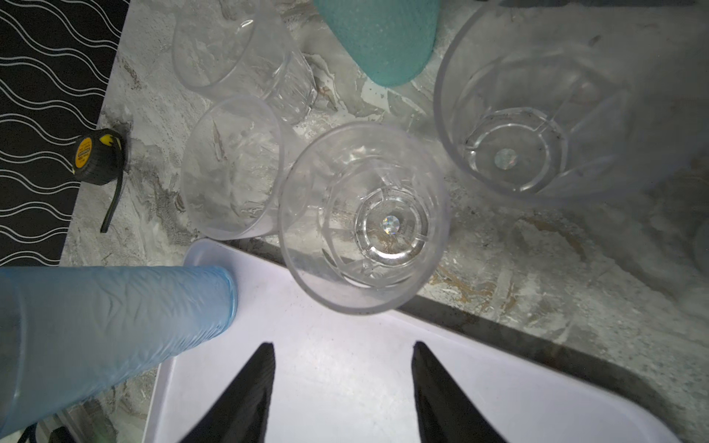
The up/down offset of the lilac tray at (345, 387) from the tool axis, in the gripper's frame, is 111mm down.
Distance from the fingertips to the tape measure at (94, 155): 423mm.
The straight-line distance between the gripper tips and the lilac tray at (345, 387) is 125mm.
